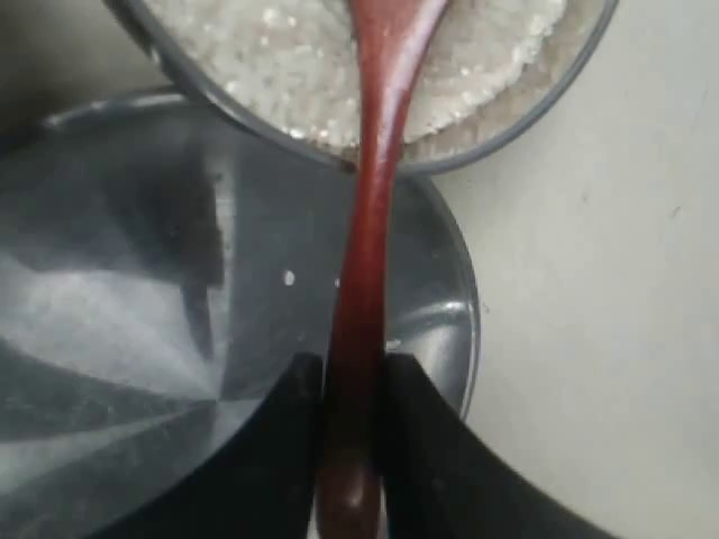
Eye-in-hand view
Q: What is the depth value of pixel 51,485, in metres? Just the number.
A: 0.165
Q: What is the depth value of pixel 597,396, in metres? Just the number.
A: 0.317
Q: How far is pixel 33,432 from me, looking through this camera, in metres? Just the number.
A: 0.158
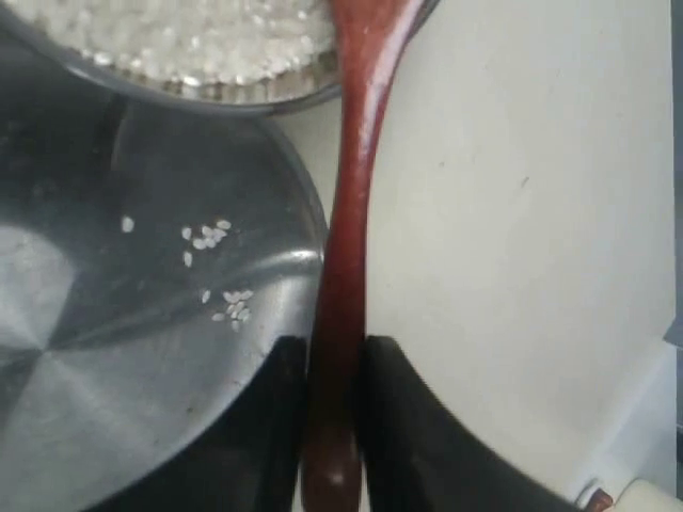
Q: What is the depth value of pixel 238,24, in metres? Just the number.
A: 0.116
Q: What is the depth value of pixel 173,383, in metres? Just the number.
A: 0.200
Q: How far is pixel 86,364 from me, looking through this camera, in metres? Just the number.
A: 0.177
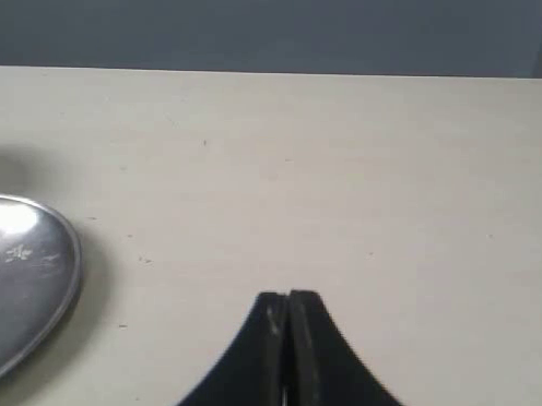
Q: What is the depth value of pixel 338,81, in metres? Just the number.
A: 0.646
Q: What is the depth value of pixel 331,279, in metres? Just the number.
A: 0.374
Q: How far is pixel 249,339 from me, looking through this camera, in metres? Just the number.
A: 0.094
